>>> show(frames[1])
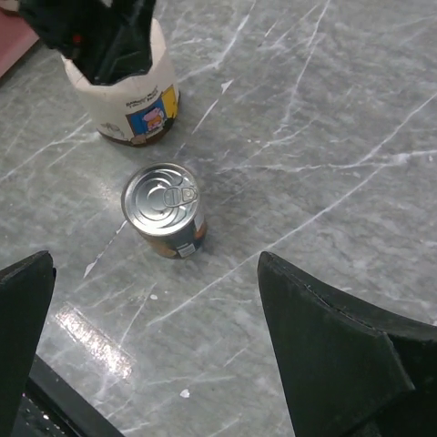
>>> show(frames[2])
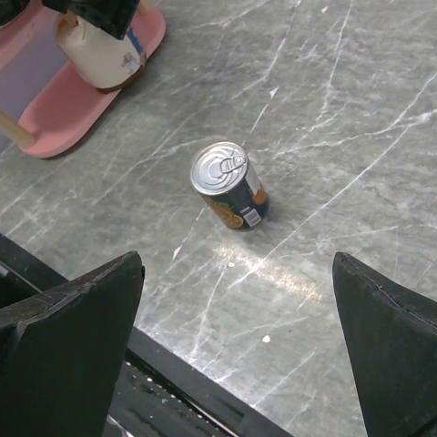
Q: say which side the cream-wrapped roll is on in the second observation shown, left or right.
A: Left.
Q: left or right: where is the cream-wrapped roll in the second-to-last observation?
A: Left.
